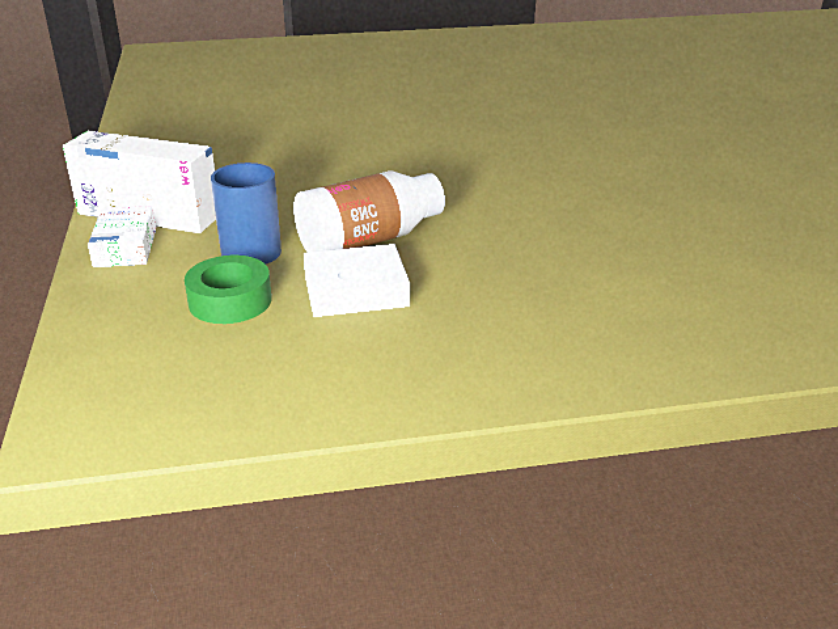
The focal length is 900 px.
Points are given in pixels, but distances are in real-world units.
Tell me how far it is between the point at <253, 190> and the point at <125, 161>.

11.8 centimetres

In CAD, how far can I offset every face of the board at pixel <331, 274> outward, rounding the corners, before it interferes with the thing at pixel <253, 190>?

3.1 centimetres

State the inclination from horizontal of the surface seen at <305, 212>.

90°

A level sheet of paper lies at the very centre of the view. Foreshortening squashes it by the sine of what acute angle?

33°

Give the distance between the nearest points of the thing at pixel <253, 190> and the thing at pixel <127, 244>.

4.9 centimetres

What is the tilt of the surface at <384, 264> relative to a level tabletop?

0°

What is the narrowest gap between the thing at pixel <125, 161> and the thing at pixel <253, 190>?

2.8 centimetres

